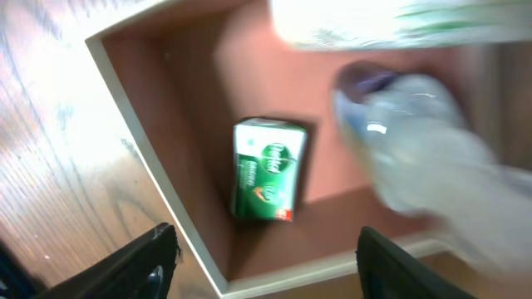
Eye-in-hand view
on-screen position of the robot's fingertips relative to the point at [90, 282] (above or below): Above.
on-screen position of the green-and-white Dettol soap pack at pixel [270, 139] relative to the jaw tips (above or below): Above.
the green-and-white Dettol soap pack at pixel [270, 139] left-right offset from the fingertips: Right by 0.2 inches.
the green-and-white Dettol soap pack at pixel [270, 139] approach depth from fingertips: 5.1 inches.
